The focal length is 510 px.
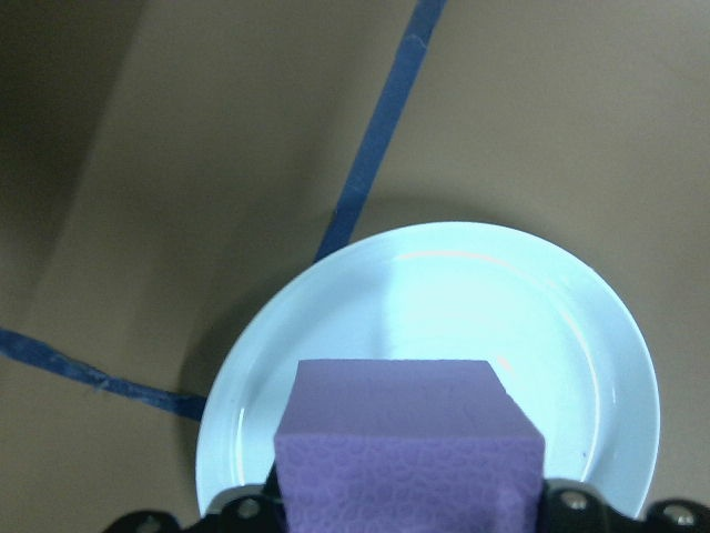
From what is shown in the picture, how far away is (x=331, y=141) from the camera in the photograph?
0.657 feet

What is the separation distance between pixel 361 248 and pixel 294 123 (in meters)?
0.054

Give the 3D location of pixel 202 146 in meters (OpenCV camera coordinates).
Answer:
(-0.059, -0.045, 0.192)

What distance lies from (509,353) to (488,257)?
0.146ft

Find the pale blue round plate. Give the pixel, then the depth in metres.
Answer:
(577, 332), 0.225 metres

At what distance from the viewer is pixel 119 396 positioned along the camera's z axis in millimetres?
202

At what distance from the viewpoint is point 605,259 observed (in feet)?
0.746

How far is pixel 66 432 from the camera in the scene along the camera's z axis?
0.201 m

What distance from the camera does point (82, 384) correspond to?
20.0 cm

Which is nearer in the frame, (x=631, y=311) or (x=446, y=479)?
(x=446, y=479)

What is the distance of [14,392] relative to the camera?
0.196 metres

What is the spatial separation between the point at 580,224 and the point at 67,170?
0.679 feet

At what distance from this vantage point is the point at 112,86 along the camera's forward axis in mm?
185

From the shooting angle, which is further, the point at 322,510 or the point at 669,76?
the point at 669,76

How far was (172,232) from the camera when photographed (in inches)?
7.71

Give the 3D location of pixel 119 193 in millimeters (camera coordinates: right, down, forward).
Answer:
(-89, -27, 191)

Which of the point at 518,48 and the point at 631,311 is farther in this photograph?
the point at 631,311

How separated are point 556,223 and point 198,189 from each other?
0.149 meters
